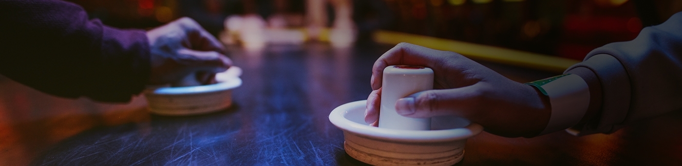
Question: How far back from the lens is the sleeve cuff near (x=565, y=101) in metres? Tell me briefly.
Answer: Seen from the camera, the sleeve cuff near (x=565, y=101) lies at a depth of 0.357m.

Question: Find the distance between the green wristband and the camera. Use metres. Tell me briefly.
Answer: Measured from the camera, the green wristband is 0.366m away.

